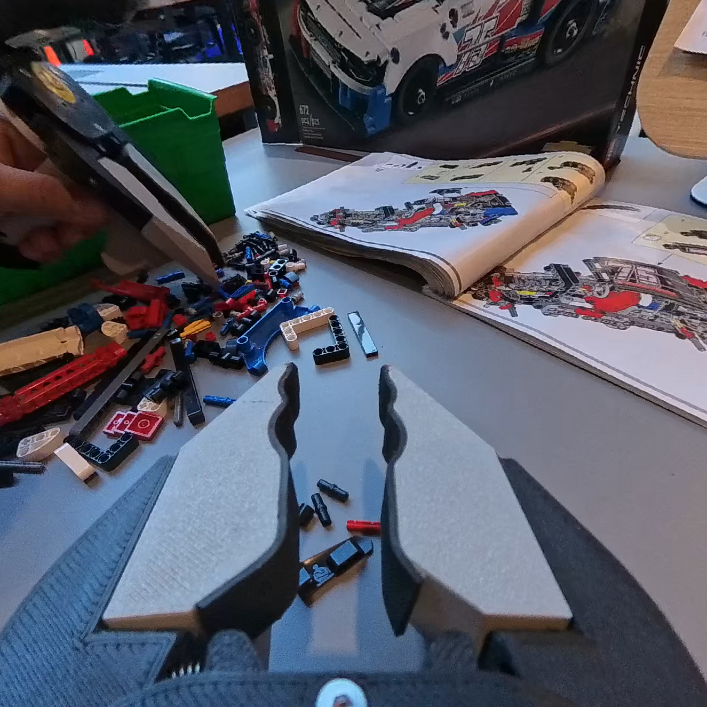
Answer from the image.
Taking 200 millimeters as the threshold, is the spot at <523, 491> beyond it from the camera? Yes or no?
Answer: no
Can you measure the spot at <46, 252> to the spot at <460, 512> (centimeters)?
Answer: 34.0
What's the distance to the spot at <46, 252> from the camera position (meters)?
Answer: 0.305
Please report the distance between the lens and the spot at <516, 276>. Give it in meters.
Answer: 0.315
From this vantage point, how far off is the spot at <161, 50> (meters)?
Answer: 3.342
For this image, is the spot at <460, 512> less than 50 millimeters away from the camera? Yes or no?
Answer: no
